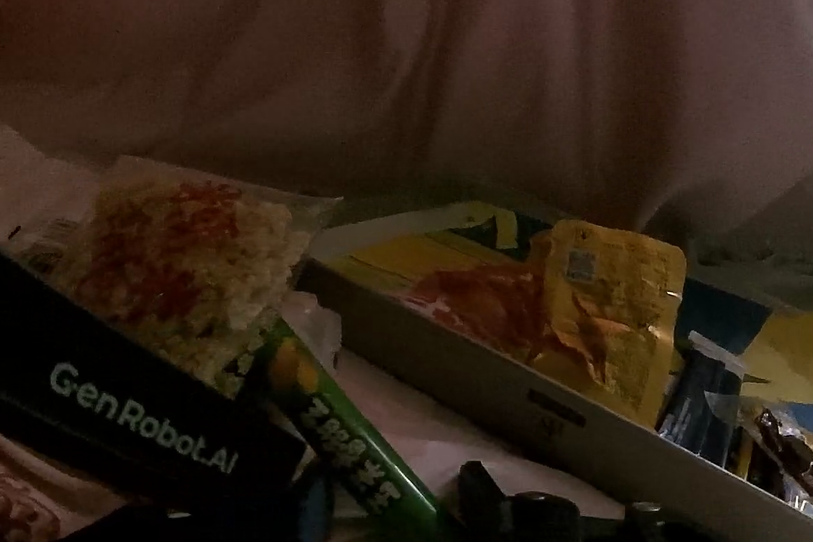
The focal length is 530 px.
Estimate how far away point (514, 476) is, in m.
0.169
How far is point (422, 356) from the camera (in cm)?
20.9
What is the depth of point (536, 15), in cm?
32.6
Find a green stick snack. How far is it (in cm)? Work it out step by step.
Location: (295, 382)
Edges: (355, 498), (401, 459)
Apparent span = √((401 − 355)² + (498 − 459)²) = 60 px
Real span ≈ 1.7 cm
Depth = focal length × real span / apparent span = 530 × 1.7 / 60 = 15.0 cm
